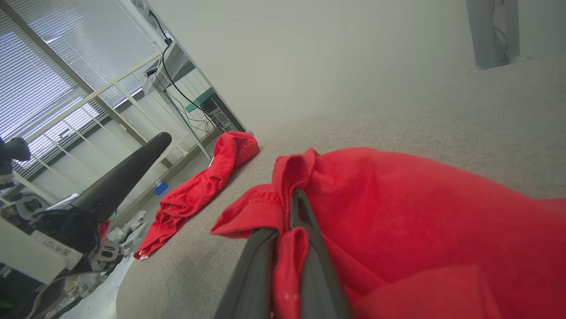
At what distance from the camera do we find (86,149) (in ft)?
6.60

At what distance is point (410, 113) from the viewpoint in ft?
0.77

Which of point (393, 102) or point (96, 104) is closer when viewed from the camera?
point (393, 102)

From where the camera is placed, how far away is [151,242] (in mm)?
380

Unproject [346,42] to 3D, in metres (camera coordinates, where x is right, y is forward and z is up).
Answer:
(0.166, 0.562, 0.350)

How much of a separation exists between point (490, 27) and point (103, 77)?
272.3cm

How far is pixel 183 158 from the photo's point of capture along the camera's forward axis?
7.900 feet

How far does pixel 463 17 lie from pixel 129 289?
30.37 inches

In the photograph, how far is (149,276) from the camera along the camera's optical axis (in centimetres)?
32.6

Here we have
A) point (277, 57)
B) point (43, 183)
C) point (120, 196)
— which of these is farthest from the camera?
point (43, 183)

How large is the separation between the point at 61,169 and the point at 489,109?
9.230 feet

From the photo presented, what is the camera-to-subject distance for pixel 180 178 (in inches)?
86.12

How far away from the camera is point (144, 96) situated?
2.21 metres

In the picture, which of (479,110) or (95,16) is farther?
(95,16)

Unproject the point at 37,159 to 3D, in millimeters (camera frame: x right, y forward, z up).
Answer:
(-2151, 1813, 146)

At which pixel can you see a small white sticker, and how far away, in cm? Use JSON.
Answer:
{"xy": [55, 250], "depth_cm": 12.9}

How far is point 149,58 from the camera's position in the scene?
86.08 inches

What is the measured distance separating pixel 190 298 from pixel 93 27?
9.147 ft
